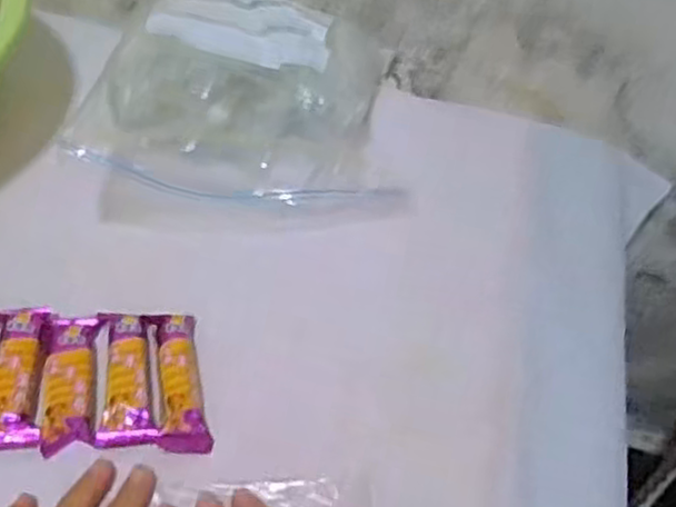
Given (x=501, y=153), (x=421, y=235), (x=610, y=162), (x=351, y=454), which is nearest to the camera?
(x=351, y=454)

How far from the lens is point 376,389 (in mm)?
473

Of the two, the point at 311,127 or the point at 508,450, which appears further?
the point at 311,127

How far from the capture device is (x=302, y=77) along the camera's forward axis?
0.554 metres

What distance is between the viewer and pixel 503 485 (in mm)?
438

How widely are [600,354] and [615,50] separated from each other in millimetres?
261

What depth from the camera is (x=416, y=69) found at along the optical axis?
2.259ft

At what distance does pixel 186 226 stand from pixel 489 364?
0.225m

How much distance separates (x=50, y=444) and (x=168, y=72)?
0.279 meters

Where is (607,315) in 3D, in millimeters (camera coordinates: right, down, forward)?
(188, 43, 558)

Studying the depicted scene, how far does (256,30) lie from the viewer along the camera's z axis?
1.838 ft

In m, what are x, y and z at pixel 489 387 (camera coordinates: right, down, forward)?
(0.092, 0.081, 0.481)

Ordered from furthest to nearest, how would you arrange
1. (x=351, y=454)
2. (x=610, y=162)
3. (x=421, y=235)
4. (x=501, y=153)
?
(x=610, y=162), (x=501, y=153), (x=421, y=235), (x=351, y=454)

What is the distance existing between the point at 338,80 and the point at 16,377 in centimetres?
30.2

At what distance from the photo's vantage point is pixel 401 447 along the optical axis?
0.446 metres

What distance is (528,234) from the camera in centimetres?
57.5

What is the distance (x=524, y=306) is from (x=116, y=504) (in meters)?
0.289

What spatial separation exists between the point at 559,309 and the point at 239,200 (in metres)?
0.234

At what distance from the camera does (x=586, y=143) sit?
68.7 centimetres

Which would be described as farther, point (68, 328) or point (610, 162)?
point (610, 162)

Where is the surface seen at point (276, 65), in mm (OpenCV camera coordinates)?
(-44, -136, 556)

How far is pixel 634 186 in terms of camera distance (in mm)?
684

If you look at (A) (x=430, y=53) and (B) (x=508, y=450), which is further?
(A) (x=430, y=53)
